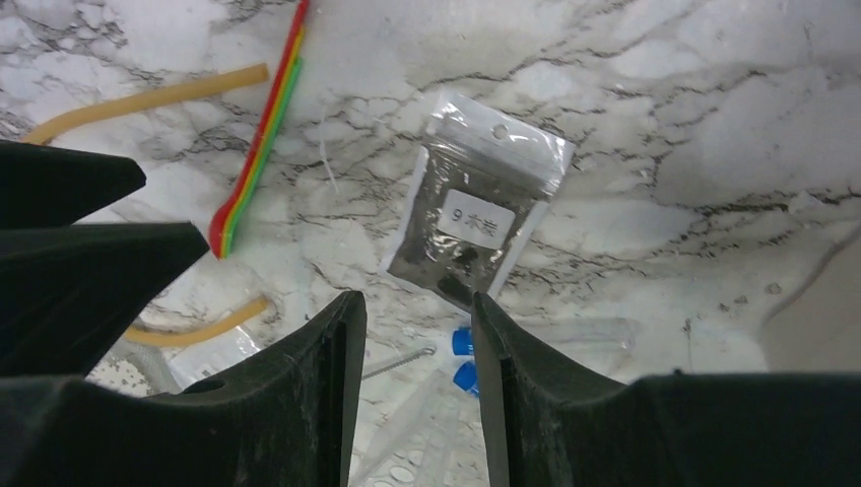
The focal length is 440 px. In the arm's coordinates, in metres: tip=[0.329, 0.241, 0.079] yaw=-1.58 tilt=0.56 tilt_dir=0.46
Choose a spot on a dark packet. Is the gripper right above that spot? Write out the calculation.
Dark packet: pixel (476, 219)
Going straight down, the gripper lands at: (457, 241)
Gap right in the image ≈ 0.010 m
Gap up in the image ≈ 0.012 m
Image right, in the arm's axes = (cos(yaw), sin(yaw)) = (cos(-1.58), sin(-1.58)) = (-0.009, -1.000)
Image up, in the arm's axes = (-sin(yaw), cos(yaw)) = (1.000, -0.009)
Move = gap right × image right + gap up × image up = 0.010 × (-0.009, -1.000) + 0.012 × (1.000, -0.009) = (0.012, -0.010) m
Goal = tip + move = (0.329, 0.241) + (0.012, -0.010) = (0.341, 0.231) m
Distance to move = √(0.012² + (-0.010)²) = 0.016 m
Lined up (within 0.02 m)? 0.016 < 0.02, so yes
